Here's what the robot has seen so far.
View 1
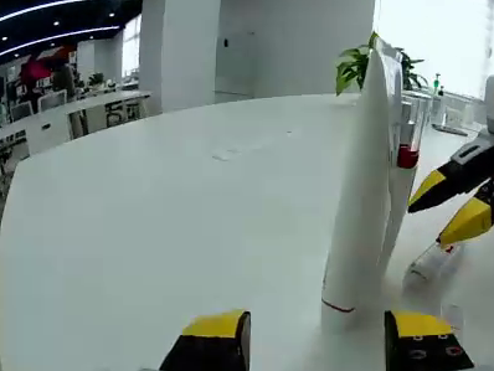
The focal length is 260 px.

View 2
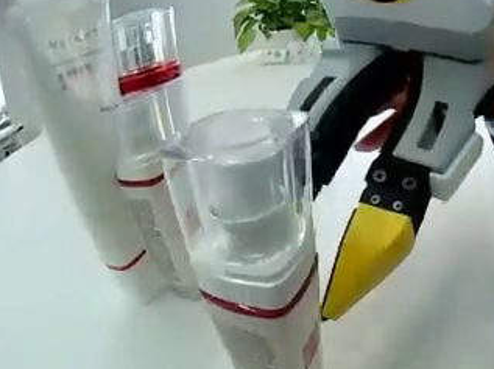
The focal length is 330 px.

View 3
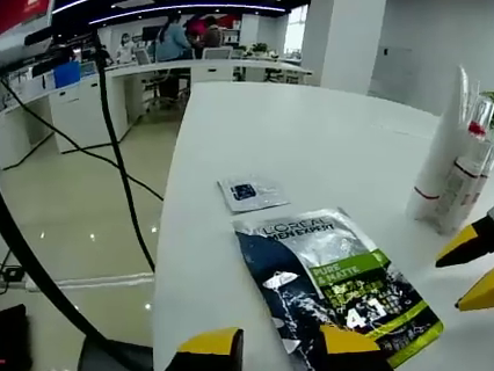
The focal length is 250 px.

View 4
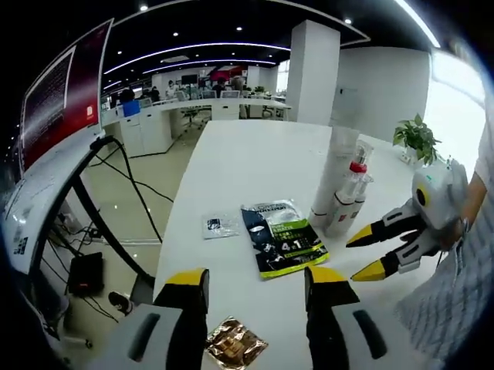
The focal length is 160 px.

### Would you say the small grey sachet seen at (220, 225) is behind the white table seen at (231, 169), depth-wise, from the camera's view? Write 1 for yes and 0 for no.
0

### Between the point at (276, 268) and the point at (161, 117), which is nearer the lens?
point at (276, 268)

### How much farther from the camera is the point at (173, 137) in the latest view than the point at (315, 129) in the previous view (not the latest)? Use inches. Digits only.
76.4

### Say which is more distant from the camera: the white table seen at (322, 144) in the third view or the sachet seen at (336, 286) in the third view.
white table

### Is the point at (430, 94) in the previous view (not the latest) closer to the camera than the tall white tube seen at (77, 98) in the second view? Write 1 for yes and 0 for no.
0

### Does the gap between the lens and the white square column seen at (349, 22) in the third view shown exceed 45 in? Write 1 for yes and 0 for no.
1

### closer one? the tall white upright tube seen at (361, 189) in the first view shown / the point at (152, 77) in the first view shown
tall white upright tube seen at (361, 189) in the first view shown

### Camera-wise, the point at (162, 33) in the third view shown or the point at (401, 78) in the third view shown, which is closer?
point at (401, 78) in the third view shown

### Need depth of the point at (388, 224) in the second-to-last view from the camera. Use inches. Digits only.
8.8

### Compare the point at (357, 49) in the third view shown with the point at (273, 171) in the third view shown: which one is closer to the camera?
point at (273, 171) in the third view shown

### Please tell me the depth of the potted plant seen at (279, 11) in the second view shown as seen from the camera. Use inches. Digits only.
40.7

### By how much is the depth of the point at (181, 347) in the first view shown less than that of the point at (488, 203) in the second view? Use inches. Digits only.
6.5

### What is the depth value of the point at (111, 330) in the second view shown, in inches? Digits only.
7.1

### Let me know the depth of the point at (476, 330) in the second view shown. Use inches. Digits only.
5.2

